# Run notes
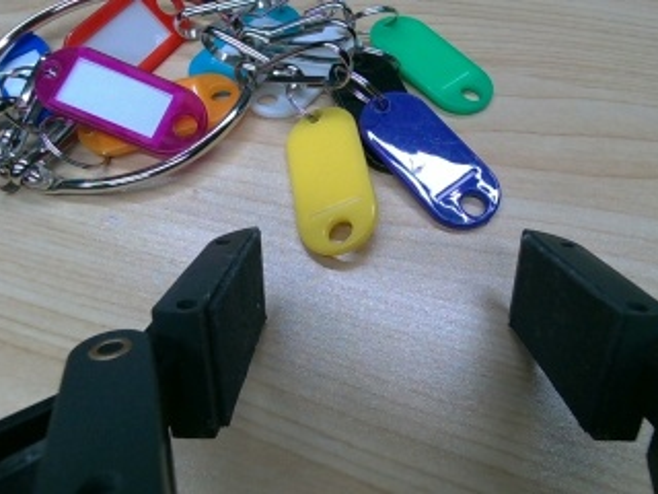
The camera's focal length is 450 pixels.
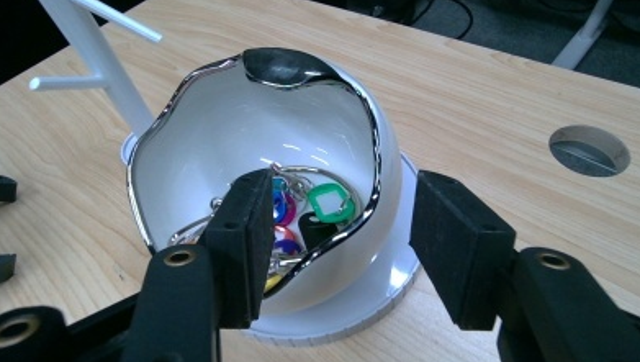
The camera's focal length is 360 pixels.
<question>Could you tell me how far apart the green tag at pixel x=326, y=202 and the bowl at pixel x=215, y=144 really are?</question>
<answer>About 7.6 cm.</answer>
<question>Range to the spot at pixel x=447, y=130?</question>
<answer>About 28.3 cm.</answer>
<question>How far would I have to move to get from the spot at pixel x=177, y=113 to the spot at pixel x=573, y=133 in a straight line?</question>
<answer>About 28.7 cm.</answer>
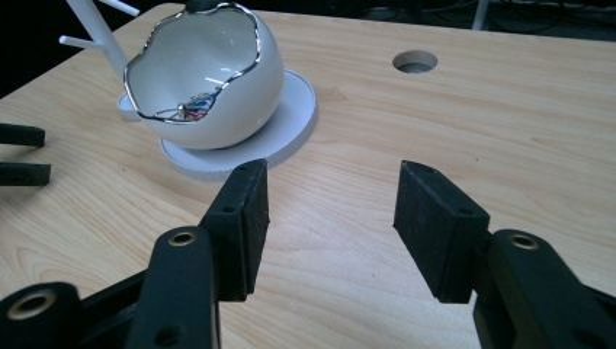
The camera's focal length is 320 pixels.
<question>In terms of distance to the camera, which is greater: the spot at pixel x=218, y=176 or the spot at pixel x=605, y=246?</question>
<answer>The spot at pixel x=218, y=176.</answer>
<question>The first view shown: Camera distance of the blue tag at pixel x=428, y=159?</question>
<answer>About 12.1 cm.</answer>
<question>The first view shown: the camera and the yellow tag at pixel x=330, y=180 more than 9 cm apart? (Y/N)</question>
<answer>Y.</answer>
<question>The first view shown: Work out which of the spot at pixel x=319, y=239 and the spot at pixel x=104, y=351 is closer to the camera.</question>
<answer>The spot at pixel x=104, y=351.</answer>
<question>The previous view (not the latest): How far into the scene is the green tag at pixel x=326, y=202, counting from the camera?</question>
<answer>About 21.9 cm.</answer>
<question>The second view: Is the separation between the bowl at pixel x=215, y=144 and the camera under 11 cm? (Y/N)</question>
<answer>N.</answer>
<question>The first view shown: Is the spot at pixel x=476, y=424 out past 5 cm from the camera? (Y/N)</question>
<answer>Y.</answer>
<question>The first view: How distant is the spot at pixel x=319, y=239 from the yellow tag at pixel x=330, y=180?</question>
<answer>About 1.7 cm.</answer>
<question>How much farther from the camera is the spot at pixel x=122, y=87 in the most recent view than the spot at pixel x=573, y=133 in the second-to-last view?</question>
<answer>16.1 cm.</answer>
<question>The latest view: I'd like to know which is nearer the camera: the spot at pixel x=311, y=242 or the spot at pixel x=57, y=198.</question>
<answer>The spot at pixel x=311, y=242.</answer>
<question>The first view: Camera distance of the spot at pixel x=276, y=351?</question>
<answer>About 10.6 cm.</answer>
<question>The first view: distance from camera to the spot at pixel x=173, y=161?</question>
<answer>About 12.6 cm.</answer>
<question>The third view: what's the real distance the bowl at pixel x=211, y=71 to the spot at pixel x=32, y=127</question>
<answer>About 23.1 cm.</answer>
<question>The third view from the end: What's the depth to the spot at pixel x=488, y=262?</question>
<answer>About 11.4 cm.</answer>
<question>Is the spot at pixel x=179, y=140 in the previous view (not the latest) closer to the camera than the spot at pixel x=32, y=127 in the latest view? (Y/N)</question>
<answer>Y.</answer>
